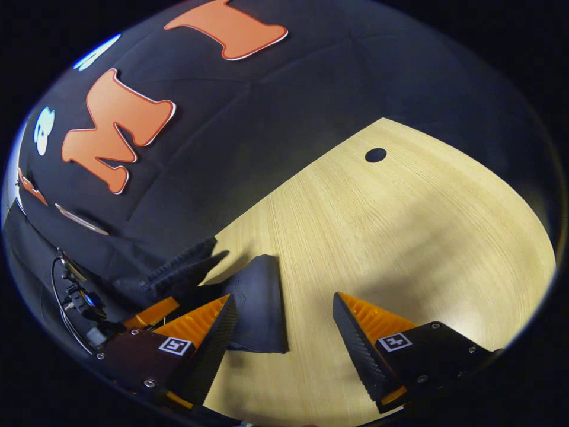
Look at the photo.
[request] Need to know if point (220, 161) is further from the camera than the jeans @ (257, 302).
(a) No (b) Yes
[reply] b
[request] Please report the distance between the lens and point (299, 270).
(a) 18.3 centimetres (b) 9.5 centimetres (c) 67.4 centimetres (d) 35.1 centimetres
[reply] d
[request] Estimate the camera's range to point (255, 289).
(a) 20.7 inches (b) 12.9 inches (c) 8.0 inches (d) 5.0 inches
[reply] b
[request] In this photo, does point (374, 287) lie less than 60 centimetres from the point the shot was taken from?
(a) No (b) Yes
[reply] b
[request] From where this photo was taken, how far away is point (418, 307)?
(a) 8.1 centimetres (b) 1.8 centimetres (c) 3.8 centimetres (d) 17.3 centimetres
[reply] d
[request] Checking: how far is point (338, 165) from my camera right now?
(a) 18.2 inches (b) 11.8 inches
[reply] a
